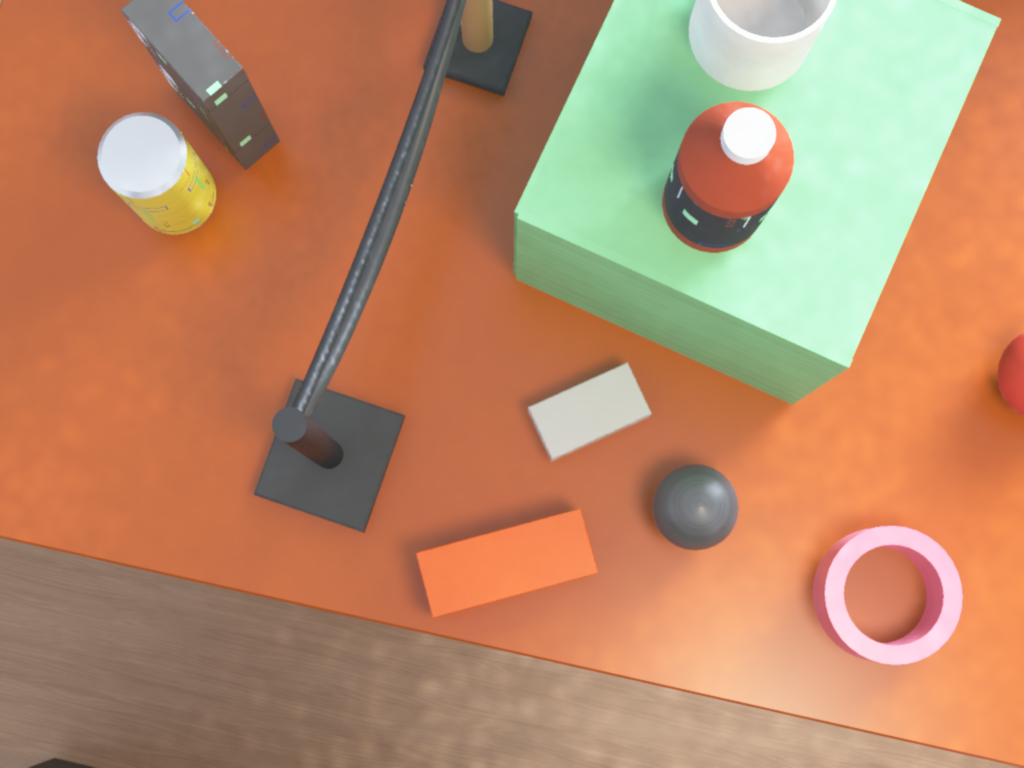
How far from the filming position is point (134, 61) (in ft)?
4.13

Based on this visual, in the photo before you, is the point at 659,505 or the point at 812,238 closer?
the point at 812,238

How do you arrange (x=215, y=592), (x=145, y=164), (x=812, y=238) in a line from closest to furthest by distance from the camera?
1. (x=812, y=238)
2. (x=145, y=164)
3. (x=215, y=592)

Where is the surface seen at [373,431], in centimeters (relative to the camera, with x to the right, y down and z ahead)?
(-10.9, 3.8, 120.2)

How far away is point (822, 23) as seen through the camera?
0.96 m

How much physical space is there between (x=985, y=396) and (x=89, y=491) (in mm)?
721

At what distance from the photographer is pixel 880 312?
1.23 meters

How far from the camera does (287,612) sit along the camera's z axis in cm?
199.4

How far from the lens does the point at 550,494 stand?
3.971 feet

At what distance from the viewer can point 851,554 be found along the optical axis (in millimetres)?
1157

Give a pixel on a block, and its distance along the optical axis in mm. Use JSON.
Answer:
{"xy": [506, 563], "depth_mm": 1157}

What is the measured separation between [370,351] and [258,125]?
0.20m

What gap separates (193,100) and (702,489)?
0.48 metres

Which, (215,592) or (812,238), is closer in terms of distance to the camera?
(812,238)

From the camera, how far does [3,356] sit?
1225 millimetres

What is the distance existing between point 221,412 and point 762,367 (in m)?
0.43

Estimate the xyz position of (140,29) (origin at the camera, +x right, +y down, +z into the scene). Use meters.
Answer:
(-0.263, -0.251, 1.076)

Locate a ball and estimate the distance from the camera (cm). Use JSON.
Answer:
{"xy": [695, 507], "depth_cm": 114.3}

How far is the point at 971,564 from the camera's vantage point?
1203mm
